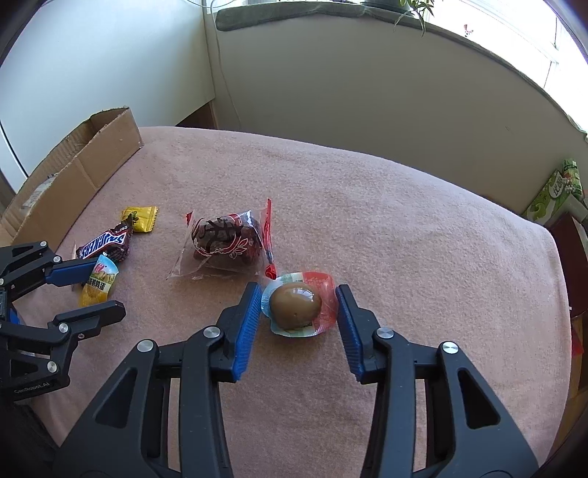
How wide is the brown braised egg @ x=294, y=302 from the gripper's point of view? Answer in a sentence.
The breadth of the brown braised egg @ x=294, y=302 is about 2.7 cm.
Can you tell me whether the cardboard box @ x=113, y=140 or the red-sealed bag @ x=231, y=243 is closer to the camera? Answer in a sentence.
Comparing how far the cardboard box @ x=113, y=140 and the red-sealed bag @ x=231, y=243 are from the camera, the nearer is the red-sealed bag.
